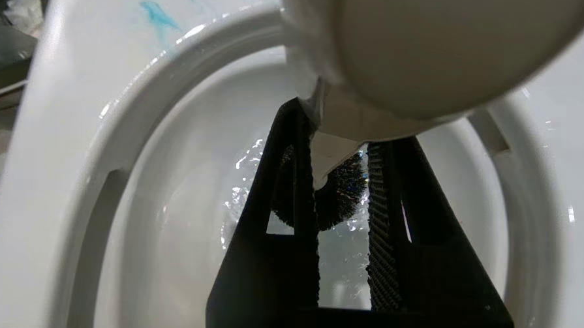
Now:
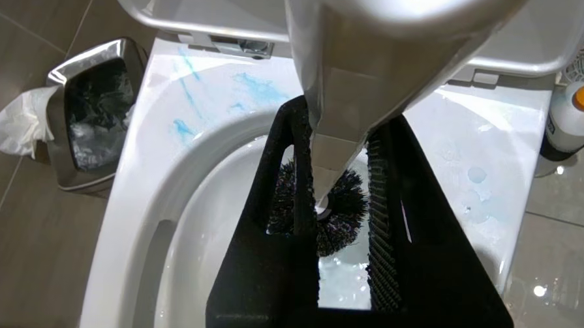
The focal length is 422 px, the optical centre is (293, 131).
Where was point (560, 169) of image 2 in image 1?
hidden
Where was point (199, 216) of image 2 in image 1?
[161, 163]
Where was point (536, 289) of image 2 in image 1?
hidden
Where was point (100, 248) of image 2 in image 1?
out of view
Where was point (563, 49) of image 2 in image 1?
out of view
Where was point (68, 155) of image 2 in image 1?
out of view
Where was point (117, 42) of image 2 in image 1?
out of view
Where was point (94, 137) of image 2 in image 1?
out of view
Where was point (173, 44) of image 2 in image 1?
out of view
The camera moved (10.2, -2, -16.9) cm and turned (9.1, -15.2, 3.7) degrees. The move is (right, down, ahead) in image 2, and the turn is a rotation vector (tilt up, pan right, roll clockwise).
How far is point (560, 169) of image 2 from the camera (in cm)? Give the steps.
Same point in image 1: hidden, so can't triangulate
Depth ≈ 71.8 cm
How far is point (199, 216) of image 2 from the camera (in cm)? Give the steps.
Same point in image 1: (161, 163)
Lens distortion: small
Without the rotation = (161, 163) rotated by (-9.1, 15.2, -3.7) degrees = (280, 234)
Disparity in x = 280 − 199 = 81 px
Pixels from centre = 280 − 293 = -13 px
Depth = (focal length × move right − pixels from centre × move ahead) ÷ disparity = (422 × 10.2 − (-13) × (-16.9)) ÷ 81 = (4304.4 − 219.7) ÷ 81 = 4084.7 ÷ 81 = 50.4 cm
